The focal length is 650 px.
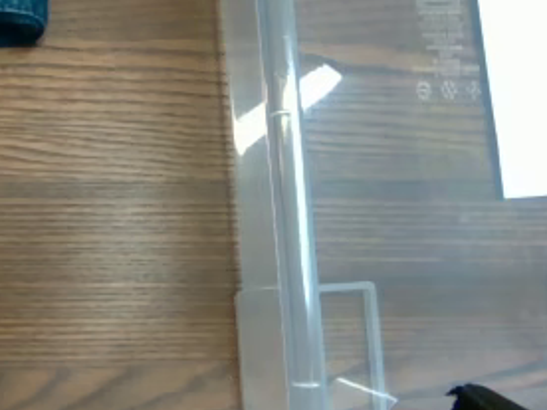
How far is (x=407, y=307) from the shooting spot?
1.157 ft

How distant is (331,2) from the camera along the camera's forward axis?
0.353 metres

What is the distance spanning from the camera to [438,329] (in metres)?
0.357

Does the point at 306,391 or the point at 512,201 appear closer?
the point at 306,391

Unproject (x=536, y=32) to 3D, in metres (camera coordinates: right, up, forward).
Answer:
(0.140, 0.095, 0.387)

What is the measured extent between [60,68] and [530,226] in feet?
0.856

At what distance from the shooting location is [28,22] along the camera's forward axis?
26.7cm

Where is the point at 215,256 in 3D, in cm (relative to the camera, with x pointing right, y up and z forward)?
(-3.0, -2.6, 32.3)

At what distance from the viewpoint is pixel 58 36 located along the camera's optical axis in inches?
12.09

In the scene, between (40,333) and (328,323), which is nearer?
(40,333)

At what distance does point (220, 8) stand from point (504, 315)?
0.218 metres

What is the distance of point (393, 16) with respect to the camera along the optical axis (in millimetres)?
362

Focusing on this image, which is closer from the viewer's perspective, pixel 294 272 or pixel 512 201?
pixel 294 272

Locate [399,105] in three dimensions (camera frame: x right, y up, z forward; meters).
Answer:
(0.064, 0.053, 0.359)

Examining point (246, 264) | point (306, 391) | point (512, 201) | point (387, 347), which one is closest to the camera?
point (306, 391)

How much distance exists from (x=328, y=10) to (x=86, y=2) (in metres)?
0.128

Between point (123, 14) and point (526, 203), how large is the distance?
0.235 metres

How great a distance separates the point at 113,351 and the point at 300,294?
145mm

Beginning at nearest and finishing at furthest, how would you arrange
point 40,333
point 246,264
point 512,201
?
point 40,333 < point 246,264 < point 512,201

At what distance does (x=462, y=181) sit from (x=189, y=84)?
0.154 m

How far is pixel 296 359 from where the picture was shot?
0.643ft

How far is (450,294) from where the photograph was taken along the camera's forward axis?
361 millimetres

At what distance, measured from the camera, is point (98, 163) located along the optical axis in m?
0.309
